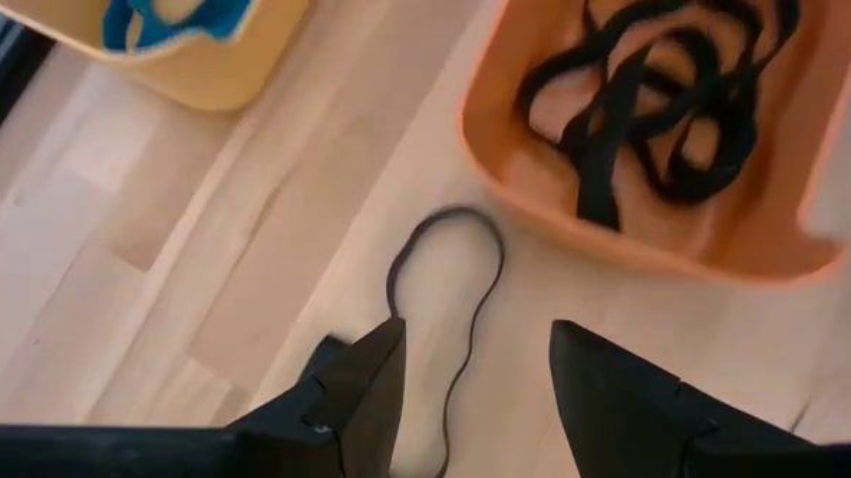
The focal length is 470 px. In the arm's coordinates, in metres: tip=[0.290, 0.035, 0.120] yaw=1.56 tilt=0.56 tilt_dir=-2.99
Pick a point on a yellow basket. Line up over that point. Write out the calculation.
Yellow basket: at (208, 72)
Going straight down, the gripper lands at: (471, 351)
Error right in the image ≈ -0.124 m
Error up in the image ≈ 0.135 m
Image right, in the arm's axes = (cos(yaw), sin(yaw)) = (cos(1.56), sin(1.56)) = (0.011, 1.000)
Image up, in the arm's axes = (-sin(yaw), cos(yaw)) = (-1.000, 0.011)
Move = error right × image right + error up × image up = -0.124 × (0.011, 1.000) + 0.135 × (-1.000, 0.011) = (-0.136, -0.123) m
Target = tip + move = (0.290, 0.035) + (-0.136, -0.123) = (0.154, -0.088) m
Distance to move = √((-0.136)² + (-0.123)²) = 0.183 m
Lined up already (within 0.02 m)? 0.183 ≥ 0.02, so no
